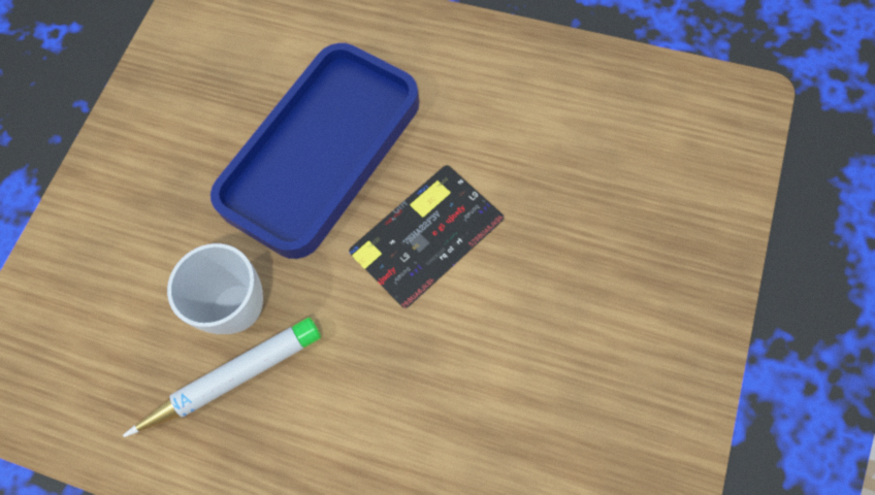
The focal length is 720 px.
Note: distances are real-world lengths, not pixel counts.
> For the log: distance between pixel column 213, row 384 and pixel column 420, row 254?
Around 0.142 m
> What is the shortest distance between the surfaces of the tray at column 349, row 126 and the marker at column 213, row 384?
Around 0.042 m
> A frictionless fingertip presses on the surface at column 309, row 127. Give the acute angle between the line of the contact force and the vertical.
Around 0°
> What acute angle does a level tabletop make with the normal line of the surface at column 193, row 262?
Around 3°
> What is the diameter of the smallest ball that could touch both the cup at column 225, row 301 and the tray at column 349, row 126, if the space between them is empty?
Around 0.021 m
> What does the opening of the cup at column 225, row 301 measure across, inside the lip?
Around 0.044 m
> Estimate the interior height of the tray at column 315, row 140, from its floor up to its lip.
Around 0.010 m
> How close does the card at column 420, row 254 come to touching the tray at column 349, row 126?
Around 0.018 m
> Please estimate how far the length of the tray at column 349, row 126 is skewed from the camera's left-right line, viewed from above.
Around 57°
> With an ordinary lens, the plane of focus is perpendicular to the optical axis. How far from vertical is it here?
Around 68°
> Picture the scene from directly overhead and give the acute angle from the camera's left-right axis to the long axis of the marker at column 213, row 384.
Around 30°
